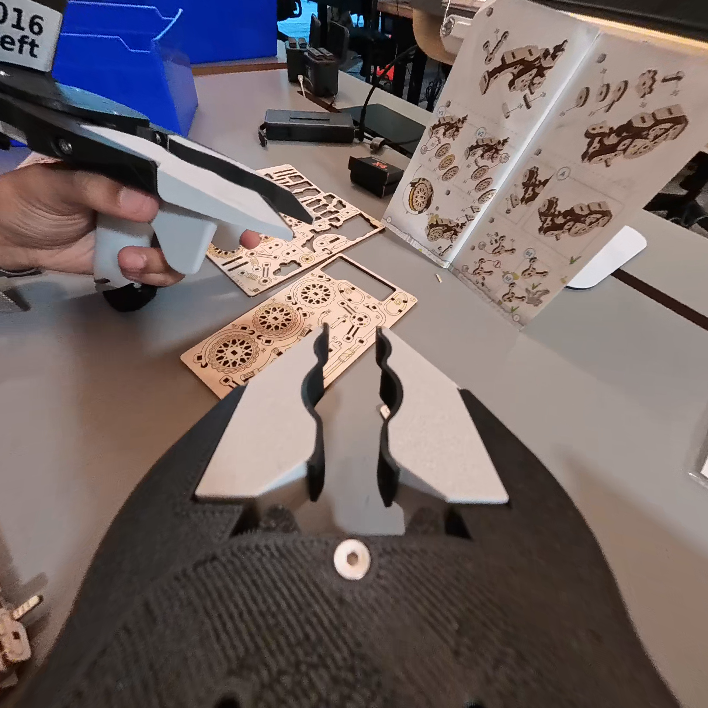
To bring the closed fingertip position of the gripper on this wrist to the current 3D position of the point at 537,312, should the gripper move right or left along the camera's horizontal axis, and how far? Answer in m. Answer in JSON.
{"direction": "right", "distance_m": 0.142}

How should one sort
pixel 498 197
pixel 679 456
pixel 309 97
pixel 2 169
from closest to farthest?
pixel 679 456 → pixel 498 197 → pixel 2 169 → pixel 309 97

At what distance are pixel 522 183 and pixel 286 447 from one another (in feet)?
0.842

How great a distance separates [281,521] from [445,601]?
0.103 feet

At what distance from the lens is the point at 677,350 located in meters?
0.240

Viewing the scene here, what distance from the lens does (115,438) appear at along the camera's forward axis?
0.171m

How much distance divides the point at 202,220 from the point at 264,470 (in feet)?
0.475

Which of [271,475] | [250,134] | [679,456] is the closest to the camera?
[271,475]

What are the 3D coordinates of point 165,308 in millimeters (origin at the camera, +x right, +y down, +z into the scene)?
(-147, -36, 232)

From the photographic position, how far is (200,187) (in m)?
0.141

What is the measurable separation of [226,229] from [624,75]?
0.264 m

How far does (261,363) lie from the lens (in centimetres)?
20.5

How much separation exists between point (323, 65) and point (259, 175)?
0.520 meters

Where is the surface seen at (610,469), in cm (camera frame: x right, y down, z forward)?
(15.5, 7.0, 17.9)

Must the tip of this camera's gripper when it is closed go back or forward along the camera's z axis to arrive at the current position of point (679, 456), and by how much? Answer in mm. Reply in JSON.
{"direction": "forward", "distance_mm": 34}

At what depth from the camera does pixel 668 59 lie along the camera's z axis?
0.161 m

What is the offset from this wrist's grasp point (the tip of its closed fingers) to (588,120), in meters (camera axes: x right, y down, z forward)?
(0.150, -0.135, 0.037)

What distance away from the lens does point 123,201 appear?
14.8 centimetres

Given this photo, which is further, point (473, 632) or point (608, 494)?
point (608, 494)

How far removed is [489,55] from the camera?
209 mm

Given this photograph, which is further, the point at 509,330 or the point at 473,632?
the point at 509,330

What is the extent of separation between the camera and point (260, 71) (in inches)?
25.13

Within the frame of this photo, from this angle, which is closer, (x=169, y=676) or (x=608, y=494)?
(x=169, y=676)

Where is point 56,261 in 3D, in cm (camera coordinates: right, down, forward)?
(-19.7, -6.2, 19.7)

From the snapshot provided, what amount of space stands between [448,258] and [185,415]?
0.247 metres

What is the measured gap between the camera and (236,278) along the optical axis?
0.254 metres

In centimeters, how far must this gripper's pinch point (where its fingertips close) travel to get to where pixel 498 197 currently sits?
18.2
